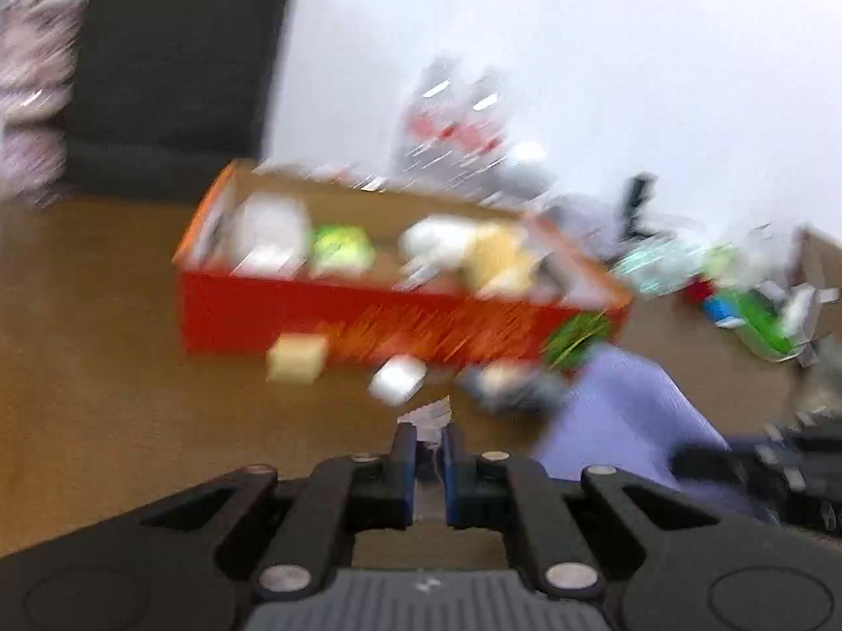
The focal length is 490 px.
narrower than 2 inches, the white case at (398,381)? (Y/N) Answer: Y
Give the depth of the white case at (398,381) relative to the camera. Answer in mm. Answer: 313 millimeters
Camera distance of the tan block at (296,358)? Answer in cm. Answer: 29.3 centimeters
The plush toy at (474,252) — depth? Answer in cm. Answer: 46.1 centimeters
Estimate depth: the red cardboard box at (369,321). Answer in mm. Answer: 304 millimeters
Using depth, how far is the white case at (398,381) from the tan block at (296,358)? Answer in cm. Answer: 6.6 centimeters
